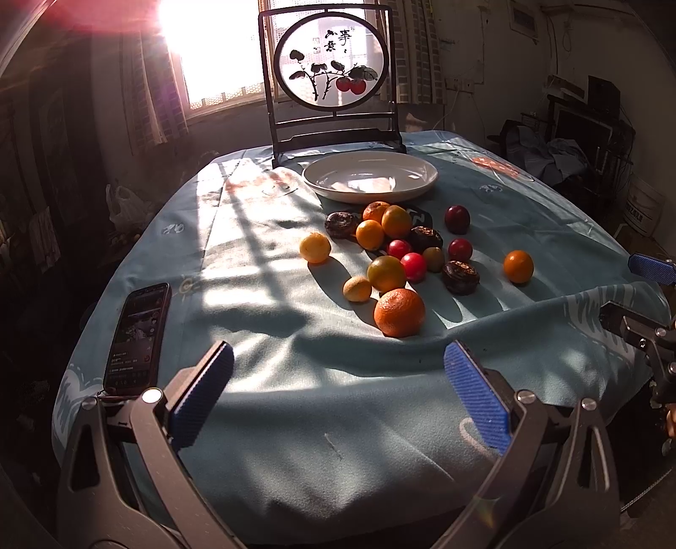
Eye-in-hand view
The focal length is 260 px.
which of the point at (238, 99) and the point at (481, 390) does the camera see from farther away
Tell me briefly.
It's the point at (238, 99).
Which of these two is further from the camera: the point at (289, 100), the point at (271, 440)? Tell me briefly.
The farther one is the point at (289, 100).
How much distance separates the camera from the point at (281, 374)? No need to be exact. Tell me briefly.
Close to 20 centimetres.
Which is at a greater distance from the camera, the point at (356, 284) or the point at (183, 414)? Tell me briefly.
The point at (356, 284) is more distant.
